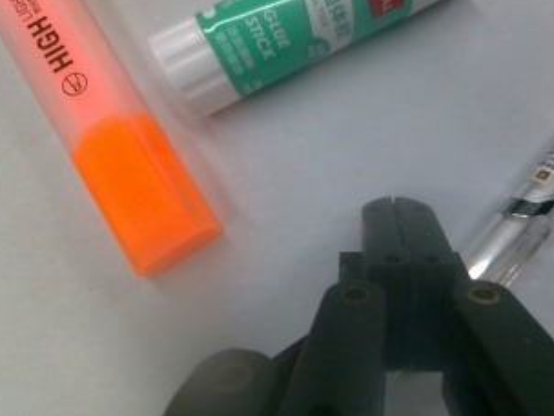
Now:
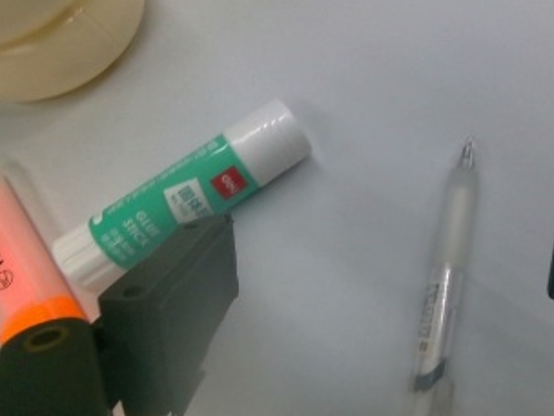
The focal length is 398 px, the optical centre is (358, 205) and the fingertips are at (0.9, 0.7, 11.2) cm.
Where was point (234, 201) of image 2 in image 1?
[379, 25]
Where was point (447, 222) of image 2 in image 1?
out of view
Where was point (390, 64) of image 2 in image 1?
out of view
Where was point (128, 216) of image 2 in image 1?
[253, 12]
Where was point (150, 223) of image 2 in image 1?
[279, 28]
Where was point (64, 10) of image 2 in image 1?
out of view
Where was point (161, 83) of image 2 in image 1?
out of view
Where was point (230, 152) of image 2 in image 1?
out of view
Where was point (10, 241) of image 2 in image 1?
[80, 39]
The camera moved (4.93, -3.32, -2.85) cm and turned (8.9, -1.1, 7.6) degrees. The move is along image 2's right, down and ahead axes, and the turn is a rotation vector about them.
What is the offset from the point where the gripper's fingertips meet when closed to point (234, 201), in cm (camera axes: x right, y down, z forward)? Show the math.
Match in image 1: (379, 25)
Lens distortion: small
Corrected for the turn = (379, 25) rotated by (-8.9, 1.1, -7.6) degrees = (367, 93)
Shift in x = 367 - 234 = 133 px
Pixels from centre = 367 - 358 = 9 px
Depth = (focal length * move right - pixels from centre * move ahead) / shift = (398 * 4.93 - 9 * (-2.85)) / 133 = (1962.14 - (-25.65)) / 133 = 1987.79 / 133 = 14.9 cm
Right of the camera = (x - centre x) * depth / focal length = (234 - 358) * 14.9 / 398 = -4.6 cm
Down from the camera = (y - centre y) * depth / focal length = (201 - 205) * 14.9 / 398 = -0.1 cm
Offset = (right, down, depth) - fingertips = (-4.6, -0.1, 14.9) - (0.9, 0.7, 11.2) = (-5.5, -0.8, 3.7) cm
Would closing now pinch that exact spot? no
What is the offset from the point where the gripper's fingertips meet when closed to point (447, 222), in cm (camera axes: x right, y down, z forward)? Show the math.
Match in image 1: out of view, so can't triangulate
Estimated depth ≈ 15.2 cm
Right of the camera = (x - centre x) * depth / focal length = (447 - 358) * 15.2 / 398 = 3.4 cm
Down from the camera = (y - centre y) * depth / focal length = (222 - 205) * 15.2 / 398 = 0.6 cm
Offset = (right, down, depth) - fingertips = (3.4, 0.6, 15.2) - (0.9, 0.7, 11.2) = (2.5, -0.1, 4.0) cm
Would closing now pinch that exact spot? no
